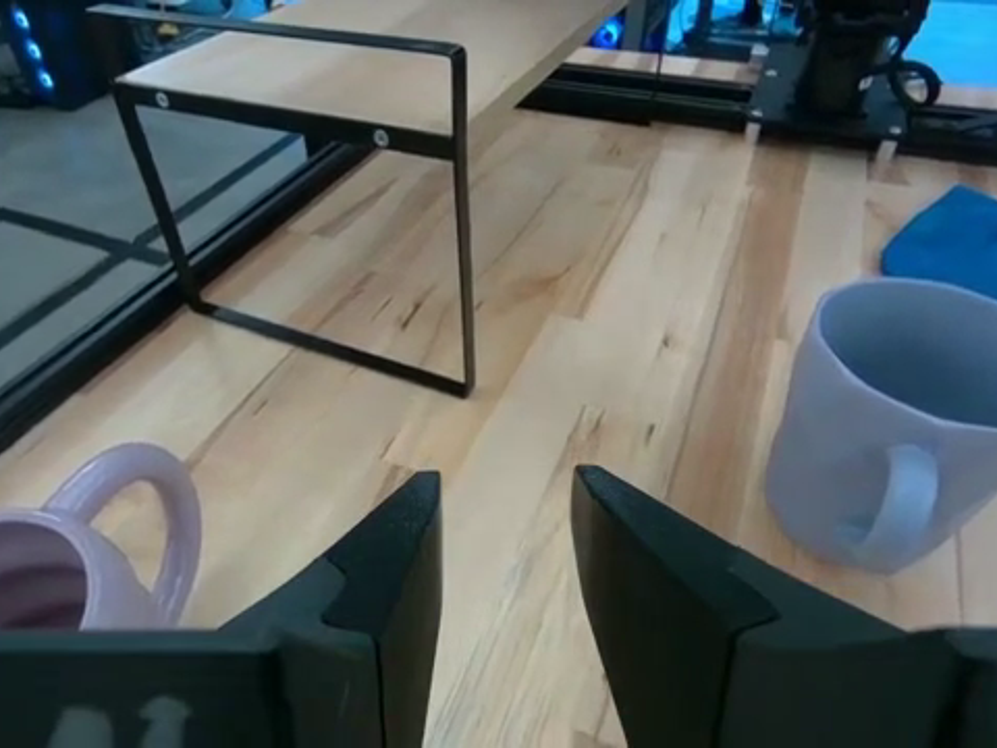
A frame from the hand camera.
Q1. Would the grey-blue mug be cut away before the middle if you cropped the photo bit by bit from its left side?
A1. no

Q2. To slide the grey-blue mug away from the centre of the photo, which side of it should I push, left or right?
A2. left

